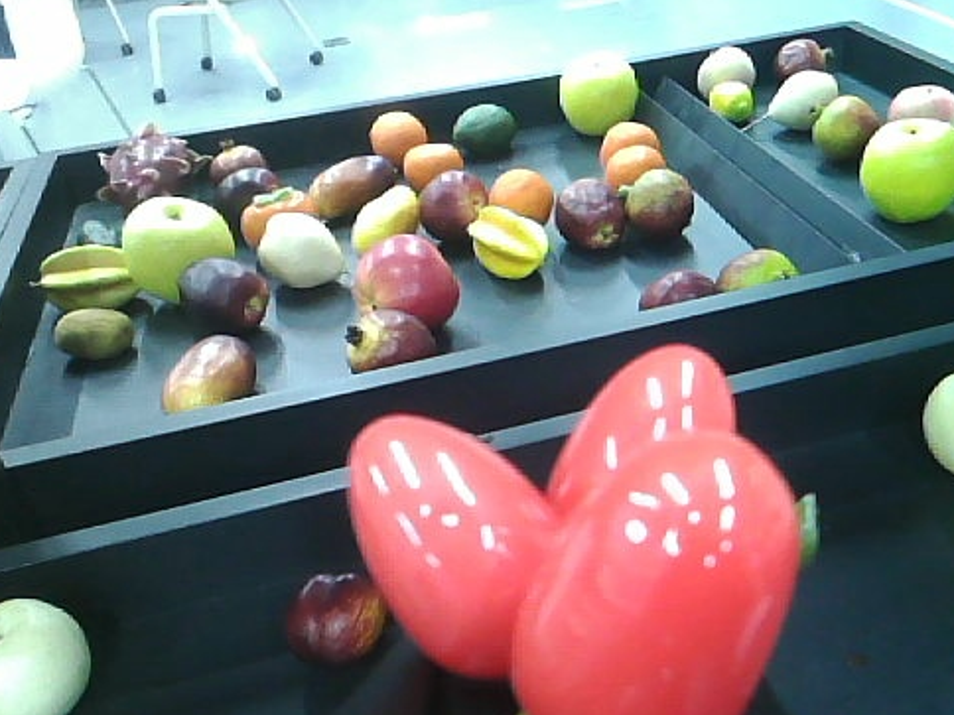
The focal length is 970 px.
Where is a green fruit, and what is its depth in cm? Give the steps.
Pixel: (481, 127)
Opposite edges: (455, 121), (513, 138)
Size in the image = sqrt((513 - 455)^2 + (138 - 121)^2) = 60 px
Physical size ≈ 8.3 cm
Depth = focal length * physical size / size in the image = 970 * 8.3 / 60 = 134.2 cm
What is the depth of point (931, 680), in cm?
59.3
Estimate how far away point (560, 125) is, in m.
1.440
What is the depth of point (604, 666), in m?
0.093
